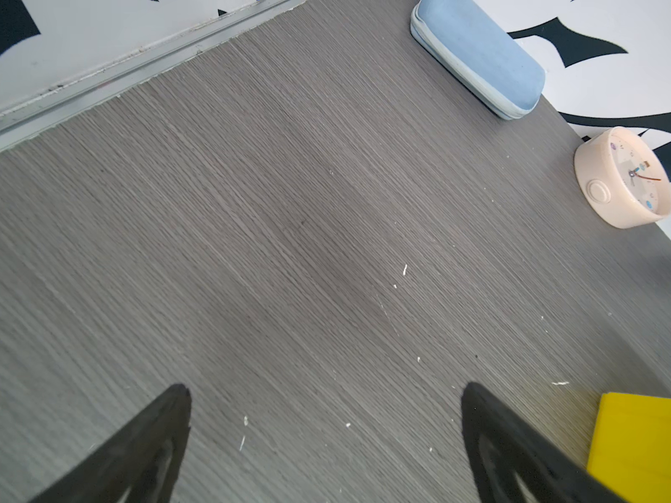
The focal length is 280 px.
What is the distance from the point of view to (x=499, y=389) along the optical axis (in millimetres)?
251

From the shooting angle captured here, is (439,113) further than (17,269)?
Yes

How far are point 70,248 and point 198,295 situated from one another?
77 mm

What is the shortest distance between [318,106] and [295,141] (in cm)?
4.8

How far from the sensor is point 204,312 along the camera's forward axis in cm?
17.4

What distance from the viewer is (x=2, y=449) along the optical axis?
0.407 ft

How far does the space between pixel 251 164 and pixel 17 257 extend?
0.149 meters

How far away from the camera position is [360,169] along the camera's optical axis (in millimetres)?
257

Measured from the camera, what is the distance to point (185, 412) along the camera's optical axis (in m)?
0.092

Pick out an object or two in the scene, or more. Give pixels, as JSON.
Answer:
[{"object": "bin", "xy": [659, 439]}]

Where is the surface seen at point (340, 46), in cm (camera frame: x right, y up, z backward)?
(0.5, 20.1, -29.3)

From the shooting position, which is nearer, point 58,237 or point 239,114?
point 58,237

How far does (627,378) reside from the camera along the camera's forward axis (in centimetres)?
32.4

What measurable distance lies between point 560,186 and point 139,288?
18.49 inches

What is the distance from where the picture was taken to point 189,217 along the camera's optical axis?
0.186 m

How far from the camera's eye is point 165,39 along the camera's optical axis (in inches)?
10.59

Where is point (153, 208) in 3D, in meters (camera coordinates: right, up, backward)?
(-0.122, 0.027, -0.179)

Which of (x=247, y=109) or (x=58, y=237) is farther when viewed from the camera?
(x=247, y=109)
